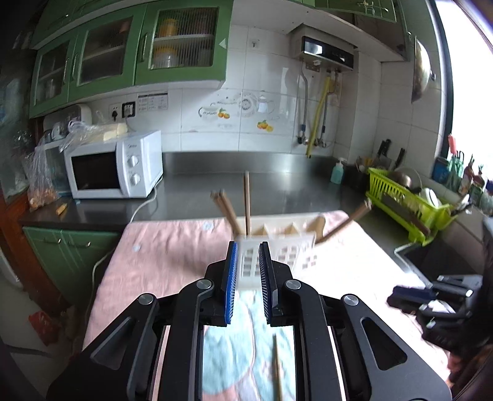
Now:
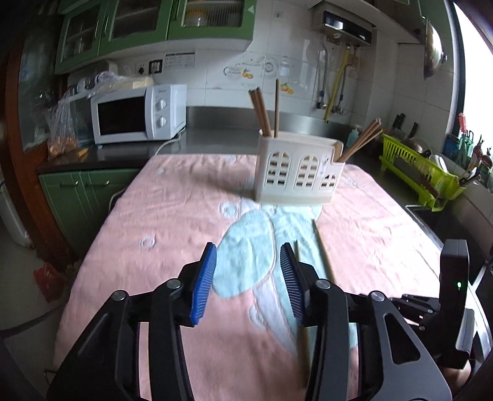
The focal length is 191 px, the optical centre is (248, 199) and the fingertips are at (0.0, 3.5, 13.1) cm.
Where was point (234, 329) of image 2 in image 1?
out of view
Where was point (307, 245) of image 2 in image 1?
[286, 338]
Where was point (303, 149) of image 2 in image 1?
[279, 242]
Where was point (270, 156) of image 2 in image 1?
[245, 253]
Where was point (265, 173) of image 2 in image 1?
[240, 268]
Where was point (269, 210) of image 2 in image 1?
[248, 298]
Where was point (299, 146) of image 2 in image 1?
[274, 240]
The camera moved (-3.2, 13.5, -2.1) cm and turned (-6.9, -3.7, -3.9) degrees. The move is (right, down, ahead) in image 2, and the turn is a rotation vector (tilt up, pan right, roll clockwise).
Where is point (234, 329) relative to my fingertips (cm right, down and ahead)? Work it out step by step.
Same point in image 1: out of view, so can't triangulate
Depth ≈ 18.4 cm
Right of the camera ≈ -1.6 cm
Down from the camera ≈ 15.1 cm
From the fingertips = (right, down, depth) − fingertips = (-1.6, 15.1, 18.4) − (0.0, 3.5, 13.1) = (-1.6, 11.6, 5.3) cm
Would the fingertips close on that exact spot? no
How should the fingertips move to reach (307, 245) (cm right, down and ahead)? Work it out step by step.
Same point in image 1: (286, 338)
Lens distortion: too large to triangulate
Depth ≈ 31.2 cm
Right of the camera ≈ 10.3 cm
Down from the camera ≈ 8.0 cm
From the fingertips = (right, down, depth) − fingertips = (10.3, 8.0, 31.2) − (0.0, 3.5, 13.1) = (10.3, 4.5, 18.1) cm
Would the fingertips close on that exact spot? no
